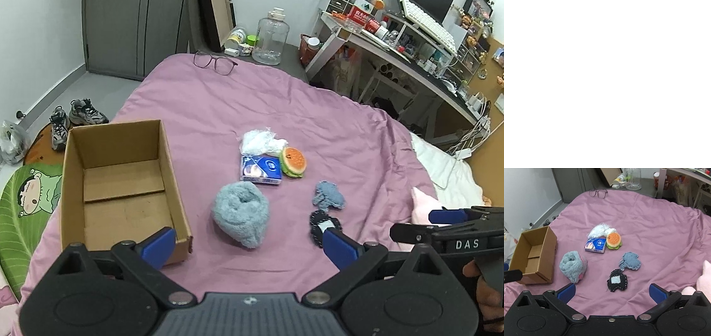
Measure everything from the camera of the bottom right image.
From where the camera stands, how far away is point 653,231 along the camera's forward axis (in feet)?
1.391

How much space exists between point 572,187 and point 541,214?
0.575 m

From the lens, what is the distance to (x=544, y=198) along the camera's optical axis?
4.338 ft

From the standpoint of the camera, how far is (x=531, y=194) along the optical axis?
1095mm

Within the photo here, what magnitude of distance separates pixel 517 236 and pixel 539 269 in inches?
50.55

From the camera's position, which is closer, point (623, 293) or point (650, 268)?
point (623, 293)

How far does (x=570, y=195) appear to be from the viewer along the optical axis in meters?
1.501

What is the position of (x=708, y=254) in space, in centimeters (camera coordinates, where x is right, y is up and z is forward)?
(39.9, -0.4, 32.5)

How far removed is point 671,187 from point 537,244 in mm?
1079

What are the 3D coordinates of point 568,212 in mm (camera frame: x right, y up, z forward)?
(-220, 221, 590)

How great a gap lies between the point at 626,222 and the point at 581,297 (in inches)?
13.45

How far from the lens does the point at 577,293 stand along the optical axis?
0.325 m

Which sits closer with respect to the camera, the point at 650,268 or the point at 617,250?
the point at 650,268

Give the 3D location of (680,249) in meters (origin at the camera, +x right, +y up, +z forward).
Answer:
(0.266, 0.010, 0.357)

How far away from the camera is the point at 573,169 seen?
1.122m

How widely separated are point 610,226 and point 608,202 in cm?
21.3

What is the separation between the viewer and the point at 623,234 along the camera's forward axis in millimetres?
437

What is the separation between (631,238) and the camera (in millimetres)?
414

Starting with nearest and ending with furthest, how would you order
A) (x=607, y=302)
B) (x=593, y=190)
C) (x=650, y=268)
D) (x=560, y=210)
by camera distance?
(x=607, y=302), (x=650, y=268), (x=593, y=190), (x=560, y=210)

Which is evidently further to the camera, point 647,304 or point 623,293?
point 623,293

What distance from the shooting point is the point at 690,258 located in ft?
1.102

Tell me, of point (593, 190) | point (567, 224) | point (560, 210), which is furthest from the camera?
point (560, 210)

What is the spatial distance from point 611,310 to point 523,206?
1.516 meters
